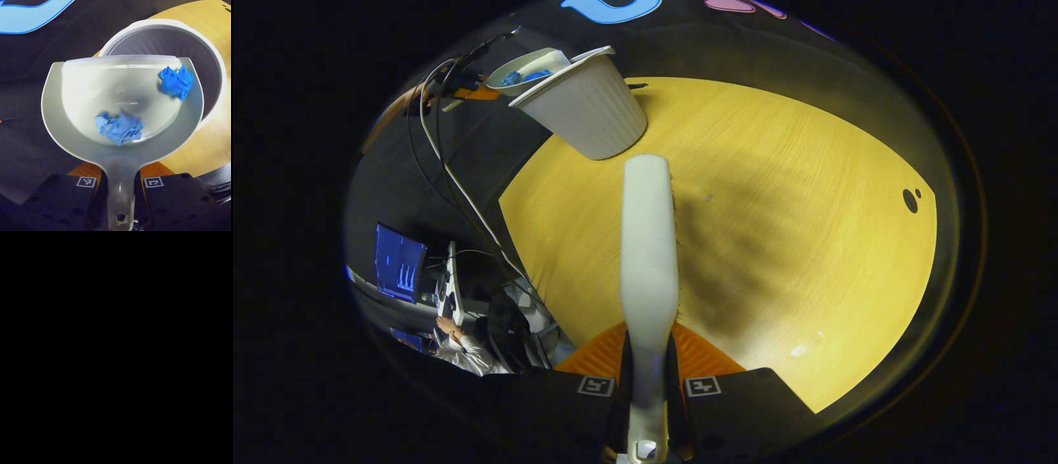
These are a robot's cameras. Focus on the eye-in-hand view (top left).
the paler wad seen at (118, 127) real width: 5.4 centimetres
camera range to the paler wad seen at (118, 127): 13.6 centimetres
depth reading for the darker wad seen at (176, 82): 12.9 centimetres
